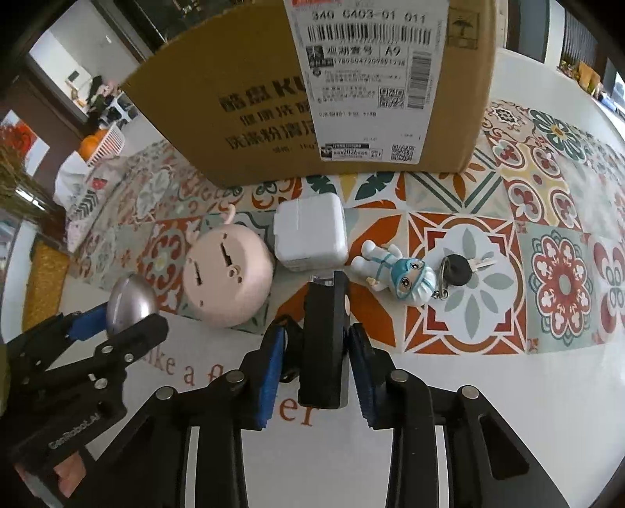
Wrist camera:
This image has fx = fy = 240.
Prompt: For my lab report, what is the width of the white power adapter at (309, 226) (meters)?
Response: 0.044 m

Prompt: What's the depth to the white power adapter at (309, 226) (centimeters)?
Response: 14.6 cm

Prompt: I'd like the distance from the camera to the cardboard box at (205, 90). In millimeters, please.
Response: 107 mm

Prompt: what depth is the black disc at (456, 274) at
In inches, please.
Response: 5.3 in

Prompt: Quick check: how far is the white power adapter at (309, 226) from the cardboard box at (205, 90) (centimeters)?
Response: 11.3 cm

